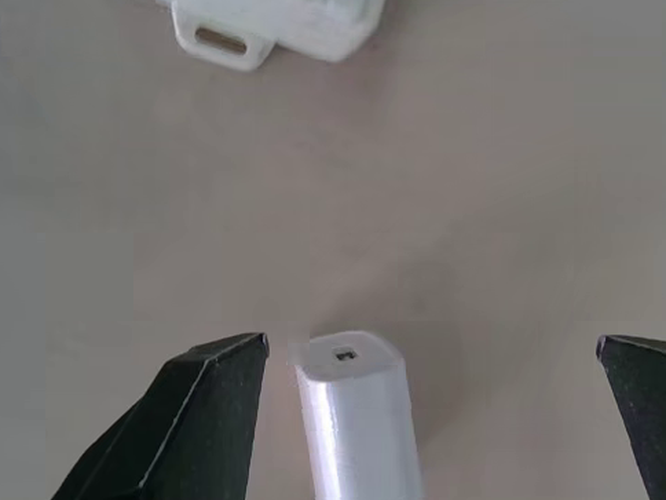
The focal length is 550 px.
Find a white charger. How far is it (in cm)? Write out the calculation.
Pixel: (358, 444)
Edges: (310, 456), (415, 439)
Size in the image = sqrt((415 - 310)^2 + (456 - 439)^2) = 106 px
Actual size: about 2.5 cm
Depth = focal length * actual size / size in the image = 550 * 2.5 / 106 = 13.0 cm
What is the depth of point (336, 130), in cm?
13.7
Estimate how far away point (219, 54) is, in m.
0.119
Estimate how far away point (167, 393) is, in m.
0.070
